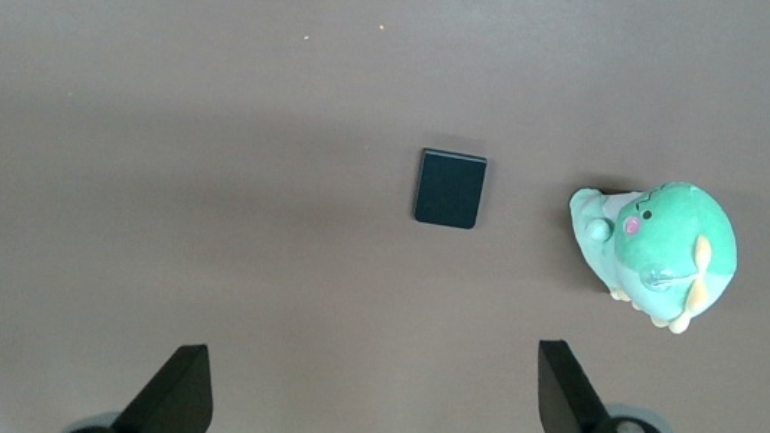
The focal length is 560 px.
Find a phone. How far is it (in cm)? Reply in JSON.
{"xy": [452, 188], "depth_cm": 63.2}
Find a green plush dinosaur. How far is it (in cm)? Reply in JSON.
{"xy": [656, 251], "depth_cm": 48.1}
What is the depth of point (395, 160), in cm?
63.5
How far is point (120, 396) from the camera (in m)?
0.687
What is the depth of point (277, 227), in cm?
64.9
